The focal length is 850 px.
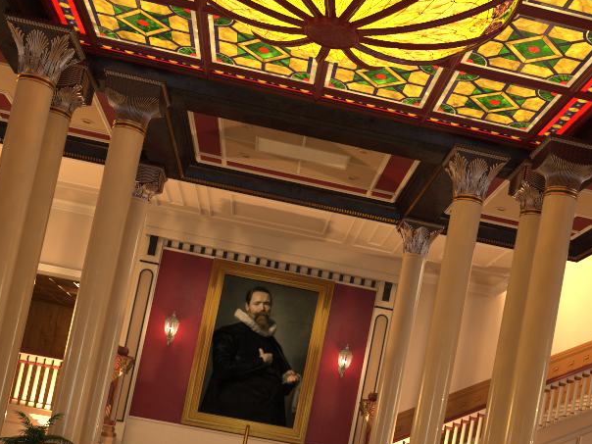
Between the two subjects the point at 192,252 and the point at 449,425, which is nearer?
the point at 449,425

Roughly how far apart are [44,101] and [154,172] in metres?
3.90

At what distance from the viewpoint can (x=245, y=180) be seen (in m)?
13.6

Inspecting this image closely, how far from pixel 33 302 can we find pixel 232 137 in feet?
41.8

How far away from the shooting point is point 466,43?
303 inches

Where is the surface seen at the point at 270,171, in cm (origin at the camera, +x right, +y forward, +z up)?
(-40, 1328, 73)

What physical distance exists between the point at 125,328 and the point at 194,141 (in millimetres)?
6364

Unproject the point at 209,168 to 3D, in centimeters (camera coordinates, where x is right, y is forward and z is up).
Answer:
(-133, 1353, 78)

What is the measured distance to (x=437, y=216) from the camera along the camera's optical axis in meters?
12.7

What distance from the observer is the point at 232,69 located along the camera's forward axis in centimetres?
996

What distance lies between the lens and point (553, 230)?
357 inches

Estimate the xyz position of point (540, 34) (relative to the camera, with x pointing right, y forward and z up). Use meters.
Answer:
(2.16, 7.95, 1.64)

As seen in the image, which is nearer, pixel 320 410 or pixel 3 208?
pixel 3 208

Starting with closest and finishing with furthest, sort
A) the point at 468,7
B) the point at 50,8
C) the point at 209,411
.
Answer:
the point at 468,7
the point at 50,8
the point at 209,411

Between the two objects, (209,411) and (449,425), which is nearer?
(449,425)

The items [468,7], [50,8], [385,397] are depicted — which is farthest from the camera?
[385,397]

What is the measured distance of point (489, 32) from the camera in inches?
305

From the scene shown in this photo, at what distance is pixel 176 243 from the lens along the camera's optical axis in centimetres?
1792

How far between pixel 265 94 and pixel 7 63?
3.35 m

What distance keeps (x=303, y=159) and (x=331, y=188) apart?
3.77ft

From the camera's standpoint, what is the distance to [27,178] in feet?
29.3

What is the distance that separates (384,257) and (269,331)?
2.81 meters

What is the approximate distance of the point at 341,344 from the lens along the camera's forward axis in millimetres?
17560
